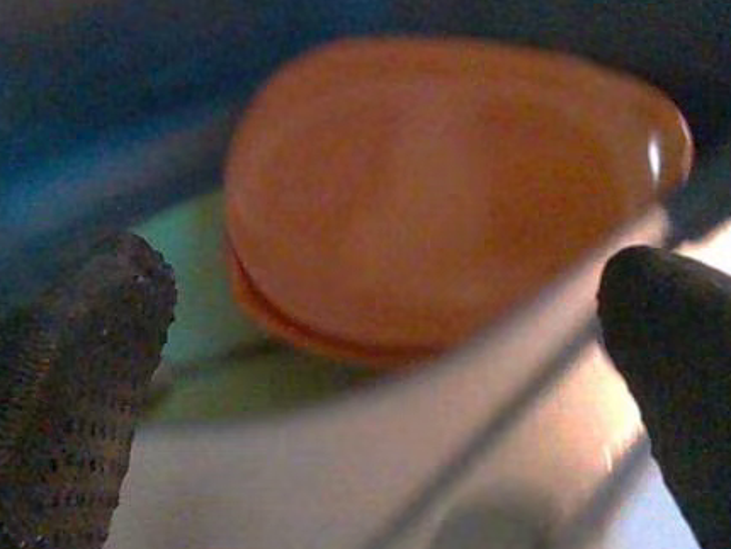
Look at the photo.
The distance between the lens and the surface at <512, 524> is 11 centimeters.
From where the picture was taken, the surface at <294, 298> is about 30 centimeters away.
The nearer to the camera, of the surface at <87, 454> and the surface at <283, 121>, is the surface at <87, 454>.
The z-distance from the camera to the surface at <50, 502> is 7 centimeters.
